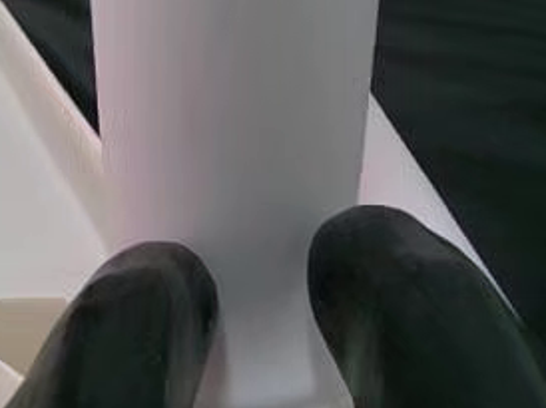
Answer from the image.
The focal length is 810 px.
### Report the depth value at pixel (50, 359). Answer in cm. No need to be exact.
7 cm

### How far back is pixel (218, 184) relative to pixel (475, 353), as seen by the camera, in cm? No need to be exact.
3 cm

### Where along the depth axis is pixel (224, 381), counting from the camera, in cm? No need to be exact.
11 cm

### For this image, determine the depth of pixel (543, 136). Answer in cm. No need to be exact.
28 cm

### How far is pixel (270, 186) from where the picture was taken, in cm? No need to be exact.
10 cm

